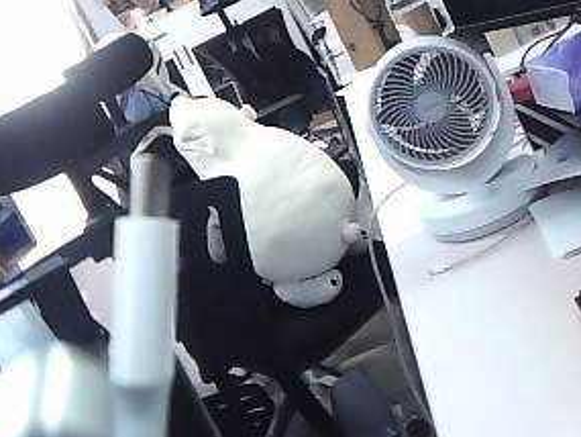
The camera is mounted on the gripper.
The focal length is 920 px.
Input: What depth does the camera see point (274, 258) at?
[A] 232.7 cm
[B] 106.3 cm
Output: A
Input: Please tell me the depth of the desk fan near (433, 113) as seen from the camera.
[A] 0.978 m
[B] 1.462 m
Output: B
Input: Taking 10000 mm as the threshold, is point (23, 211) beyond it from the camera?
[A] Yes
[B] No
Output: B
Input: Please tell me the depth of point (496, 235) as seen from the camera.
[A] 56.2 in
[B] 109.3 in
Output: A
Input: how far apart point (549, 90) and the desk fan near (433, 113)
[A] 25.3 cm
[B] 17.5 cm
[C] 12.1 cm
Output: B
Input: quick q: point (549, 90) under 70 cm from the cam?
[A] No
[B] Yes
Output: A
